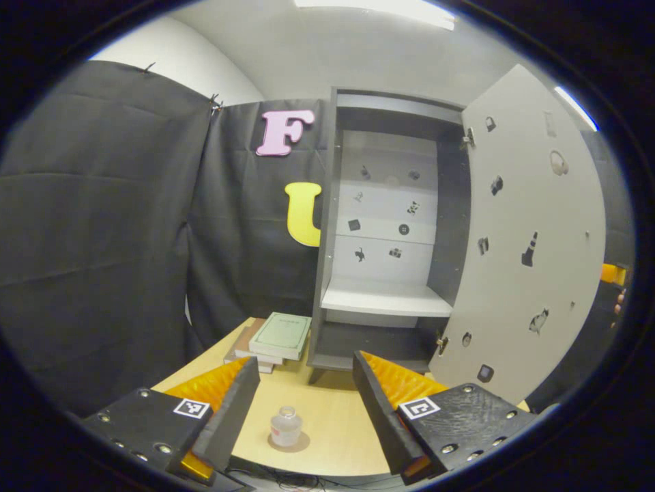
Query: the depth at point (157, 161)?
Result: Along the camera's viewing axis, point (157, 161) is 749 mm out.
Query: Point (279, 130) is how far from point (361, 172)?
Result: In the real scene, point (361, 172) and point (279, 130) are separated by 607 mm, point to point.
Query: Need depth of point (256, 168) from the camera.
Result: The estimated depth of point (256, 168) from the camera is 1021 mm.
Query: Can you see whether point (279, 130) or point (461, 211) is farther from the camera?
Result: Checking point (279, 130) against point (461, 211), the farther from the camera turns out to be point (279, 130).
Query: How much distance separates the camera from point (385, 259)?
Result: From the viewpoint of this photo, point (385, 259) is 793 mm away.
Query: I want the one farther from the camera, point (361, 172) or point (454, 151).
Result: Depth comparison of point (361, 172) and point (454, 151): the farther is point (361, 172).
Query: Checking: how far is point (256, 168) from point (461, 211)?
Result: Measured point to point, point (256, 168) and point (461, 211) are 954 mm apart.
